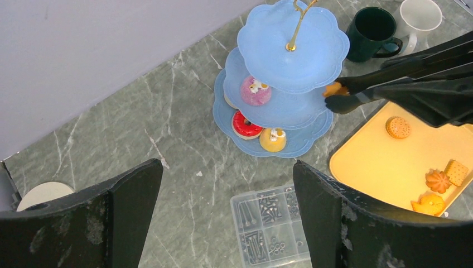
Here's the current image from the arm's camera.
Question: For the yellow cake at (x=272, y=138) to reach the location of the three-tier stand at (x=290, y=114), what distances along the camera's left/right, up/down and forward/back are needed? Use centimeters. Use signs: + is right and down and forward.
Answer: (2.5, -4.3, -5.0)

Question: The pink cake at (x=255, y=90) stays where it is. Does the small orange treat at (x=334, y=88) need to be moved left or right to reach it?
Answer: left

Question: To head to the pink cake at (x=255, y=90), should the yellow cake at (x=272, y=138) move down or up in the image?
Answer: up

